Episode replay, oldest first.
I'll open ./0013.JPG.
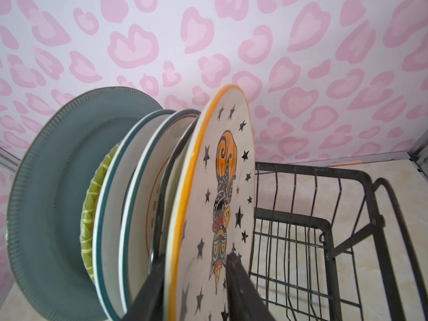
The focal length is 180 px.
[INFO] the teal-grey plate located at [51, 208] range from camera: 12.0 cm
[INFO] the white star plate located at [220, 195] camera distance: 16.2 cm
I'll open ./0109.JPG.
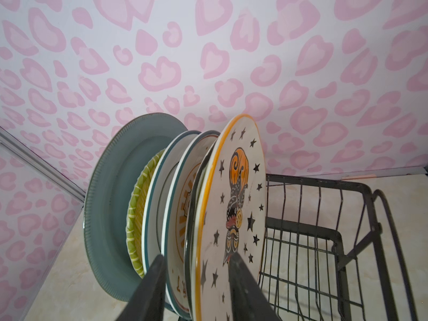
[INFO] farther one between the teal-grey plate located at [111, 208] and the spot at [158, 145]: The spot at [158, 145]
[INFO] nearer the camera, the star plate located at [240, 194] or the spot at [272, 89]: The star plate located at [240, 194]
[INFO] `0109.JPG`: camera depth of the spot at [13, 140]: 54.1 cm
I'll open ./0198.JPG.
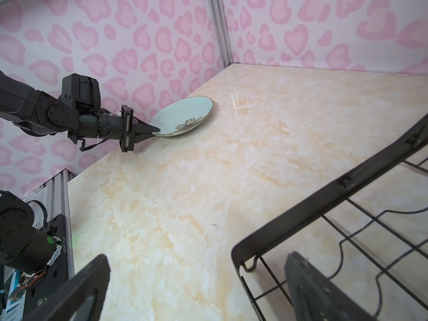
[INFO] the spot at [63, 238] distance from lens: 34.3 cm
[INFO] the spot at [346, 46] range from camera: 47.4 cm
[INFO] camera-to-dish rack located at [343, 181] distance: 21.2 cm
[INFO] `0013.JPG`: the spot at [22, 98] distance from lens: 39.5 cm
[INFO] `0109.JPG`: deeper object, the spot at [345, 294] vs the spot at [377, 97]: The spot at [377, 97]
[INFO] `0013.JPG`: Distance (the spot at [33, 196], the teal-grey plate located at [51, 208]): 1.8 cm
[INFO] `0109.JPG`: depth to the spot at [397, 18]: 30.9 cm
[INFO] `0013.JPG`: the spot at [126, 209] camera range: 9.7 cm
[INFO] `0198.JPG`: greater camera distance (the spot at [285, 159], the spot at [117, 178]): The spot at [117, 178]
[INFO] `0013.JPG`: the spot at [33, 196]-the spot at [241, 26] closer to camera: The spot at [33, 196]
